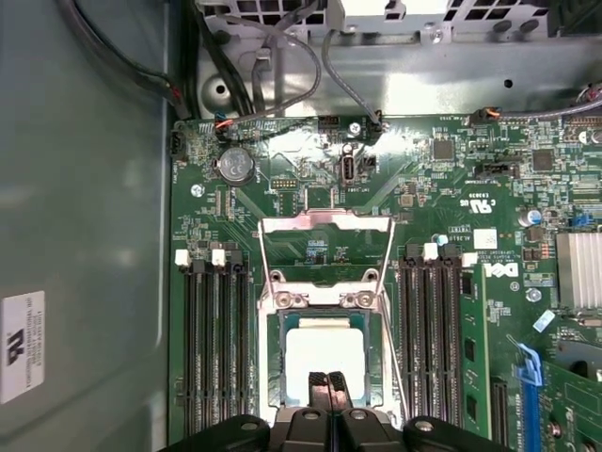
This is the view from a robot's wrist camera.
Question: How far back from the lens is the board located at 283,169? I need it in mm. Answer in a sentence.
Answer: I'd estimate 222 mm.

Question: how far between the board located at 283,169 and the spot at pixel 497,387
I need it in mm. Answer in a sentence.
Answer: I get 169 mm.

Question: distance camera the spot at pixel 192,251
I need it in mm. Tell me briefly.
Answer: 220 mm from the camera.

